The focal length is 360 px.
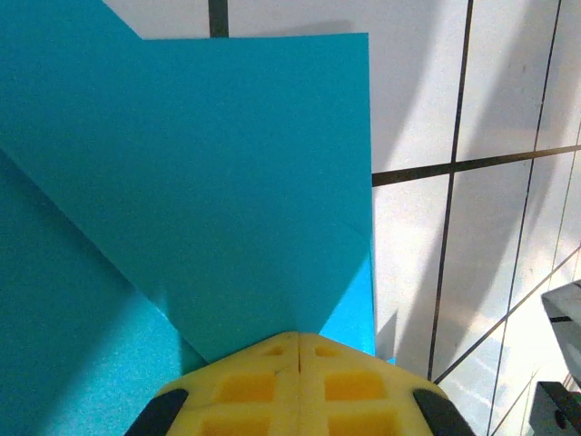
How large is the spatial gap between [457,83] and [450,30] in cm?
1.8

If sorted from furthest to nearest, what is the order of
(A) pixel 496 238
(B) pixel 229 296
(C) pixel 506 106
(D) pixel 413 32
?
(A) pixel 496 238
(C) pixel 506 106
(D) pixel 413 32
(B) pixel 229 296

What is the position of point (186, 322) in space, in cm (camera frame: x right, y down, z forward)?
(-2.0, 2.0, 7.0)

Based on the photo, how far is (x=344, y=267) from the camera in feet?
0.32

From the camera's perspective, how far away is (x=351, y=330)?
0.11 metres

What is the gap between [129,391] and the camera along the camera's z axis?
66 mm

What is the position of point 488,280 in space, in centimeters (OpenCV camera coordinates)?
(10.6, 3.2, 18.9)

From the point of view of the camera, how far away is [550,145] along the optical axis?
21.9 centimetres

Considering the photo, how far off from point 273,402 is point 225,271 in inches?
1.03

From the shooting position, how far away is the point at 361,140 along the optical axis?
0.09m

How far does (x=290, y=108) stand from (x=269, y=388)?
57mm

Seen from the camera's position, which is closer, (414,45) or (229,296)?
(229,296)

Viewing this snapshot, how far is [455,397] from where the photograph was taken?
189 mm

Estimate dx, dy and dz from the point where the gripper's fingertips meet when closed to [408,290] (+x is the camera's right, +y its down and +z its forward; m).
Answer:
(0.043, -0.008, 0.038)

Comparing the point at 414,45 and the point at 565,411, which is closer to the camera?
the point at 414,45

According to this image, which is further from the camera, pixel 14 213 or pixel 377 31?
pixel 377 31

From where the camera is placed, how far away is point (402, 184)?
0.12m

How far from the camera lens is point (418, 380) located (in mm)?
68

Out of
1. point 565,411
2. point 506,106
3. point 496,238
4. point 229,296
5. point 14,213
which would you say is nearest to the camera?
point 14,213

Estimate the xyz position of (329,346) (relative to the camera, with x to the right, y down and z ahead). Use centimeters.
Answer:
(0.9, 2.9, 8.1)

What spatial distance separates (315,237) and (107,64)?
56mm

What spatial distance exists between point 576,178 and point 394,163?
262 millimetres

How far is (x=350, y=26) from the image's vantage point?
8.7 cm

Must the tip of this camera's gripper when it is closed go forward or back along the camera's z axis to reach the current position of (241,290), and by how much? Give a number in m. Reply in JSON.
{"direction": "back", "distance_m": 0.017}

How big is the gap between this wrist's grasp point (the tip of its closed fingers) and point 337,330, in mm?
15

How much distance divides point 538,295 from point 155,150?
31.1cm

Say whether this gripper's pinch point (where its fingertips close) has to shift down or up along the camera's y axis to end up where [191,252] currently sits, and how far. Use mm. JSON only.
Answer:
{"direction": "up", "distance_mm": 28}
